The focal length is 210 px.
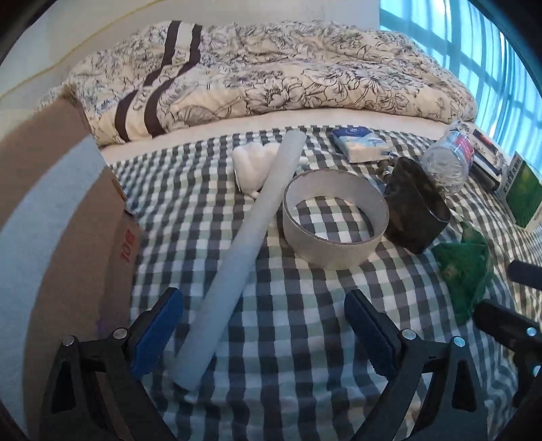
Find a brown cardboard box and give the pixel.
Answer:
[67, 221]

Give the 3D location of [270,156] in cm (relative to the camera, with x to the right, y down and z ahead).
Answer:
(0.7, -6.1, 15.9)

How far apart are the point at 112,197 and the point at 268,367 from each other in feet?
0.506

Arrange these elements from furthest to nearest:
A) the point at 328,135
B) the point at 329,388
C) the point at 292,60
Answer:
the point at 292,60 → the point at 328,135 → the point at 329,388

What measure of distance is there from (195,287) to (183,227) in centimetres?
5.9

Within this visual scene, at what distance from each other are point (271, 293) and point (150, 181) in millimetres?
201

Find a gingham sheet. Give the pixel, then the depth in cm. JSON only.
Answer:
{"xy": [304, 339], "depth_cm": 10.3}

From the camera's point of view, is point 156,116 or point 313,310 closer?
point 313,310

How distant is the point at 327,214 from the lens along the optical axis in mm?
160

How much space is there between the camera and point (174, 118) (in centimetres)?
32.2

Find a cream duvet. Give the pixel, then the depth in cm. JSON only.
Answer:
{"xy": [288, 77], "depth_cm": 29.2}

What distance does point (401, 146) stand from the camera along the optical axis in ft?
0.711

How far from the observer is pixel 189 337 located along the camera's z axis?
10.5 cm

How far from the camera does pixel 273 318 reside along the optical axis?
0.113 metres

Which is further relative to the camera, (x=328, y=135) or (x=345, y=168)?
(x=328, y=135)

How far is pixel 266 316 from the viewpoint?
0.114 metres

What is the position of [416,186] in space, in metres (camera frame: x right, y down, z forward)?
(0.115, -0.034, 0.122)

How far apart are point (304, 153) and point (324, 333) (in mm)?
181

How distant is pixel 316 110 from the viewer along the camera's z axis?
32.8 centimetres

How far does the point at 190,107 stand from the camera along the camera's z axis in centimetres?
30.9
